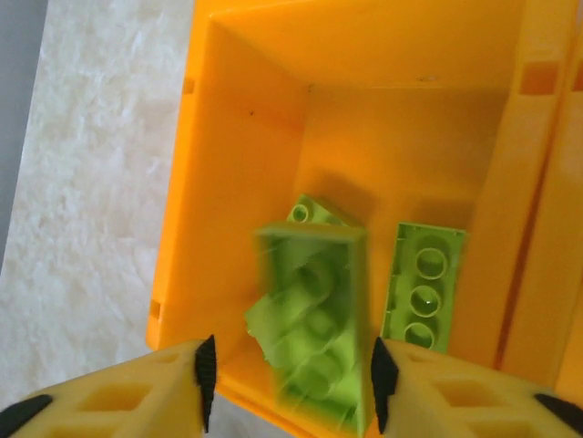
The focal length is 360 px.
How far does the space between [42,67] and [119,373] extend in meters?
0.425

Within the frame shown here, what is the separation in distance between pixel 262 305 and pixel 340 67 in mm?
112

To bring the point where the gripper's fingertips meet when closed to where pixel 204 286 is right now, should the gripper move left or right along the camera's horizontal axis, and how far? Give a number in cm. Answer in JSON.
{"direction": "left", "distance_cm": 3.9}

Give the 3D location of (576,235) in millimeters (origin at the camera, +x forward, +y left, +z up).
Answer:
(73, -59, -3)

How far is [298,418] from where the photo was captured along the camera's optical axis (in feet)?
0.477

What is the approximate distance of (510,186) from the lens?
8.0cm

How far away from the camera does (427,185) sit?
0.532ft

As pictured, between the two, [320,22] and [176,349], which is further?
[320,22]

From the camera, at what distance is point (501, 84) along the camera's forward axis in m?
0.142

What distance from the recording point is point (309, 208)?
6.69 inches

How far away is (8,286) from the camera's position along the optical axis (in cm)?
40.4

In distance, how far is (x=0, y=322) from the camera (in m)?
0.411

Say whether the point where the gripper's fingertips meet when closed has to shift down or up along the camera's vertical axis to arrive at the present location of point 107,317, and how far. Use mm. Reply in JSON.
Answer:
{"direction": "down", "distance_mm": 43}

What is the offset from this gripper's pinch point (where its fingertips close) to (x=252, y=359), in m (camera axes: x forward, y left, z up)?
(0.083, 0.020, -0.032)

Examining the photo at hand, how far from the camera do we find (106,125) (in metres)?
0.307

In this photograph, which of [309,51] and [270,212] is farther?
[270,212]

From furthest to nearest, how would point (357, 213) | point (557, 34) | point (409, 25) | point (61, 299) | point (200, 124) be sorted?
point (61, 299)
point (357, 213)
point (200, 124)
point (409, 25)
point (557, 34)

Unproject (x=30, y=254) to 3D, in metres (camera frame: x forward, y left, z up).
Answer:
(0.377, 0.278, -0.033)

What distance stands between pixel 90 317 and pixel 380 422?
0.981 feet

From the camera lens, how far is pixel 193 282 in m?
0.151

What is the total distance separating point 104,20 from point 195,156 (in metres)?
0.265

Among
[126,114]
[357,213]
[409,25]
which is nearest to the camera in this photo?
[409,25]

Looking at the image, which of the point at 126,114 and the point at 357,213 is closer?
the point at 357,213

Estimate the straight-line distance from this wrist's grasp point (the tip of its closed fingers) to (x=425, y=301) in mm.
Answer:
81

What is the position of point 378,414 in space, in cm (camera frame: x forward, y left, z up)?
(9.2, -2.3, -5.0)

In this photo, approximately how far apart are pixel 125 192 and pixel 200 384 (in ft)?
0.800

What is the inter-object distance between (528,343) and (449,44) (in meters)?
0.096
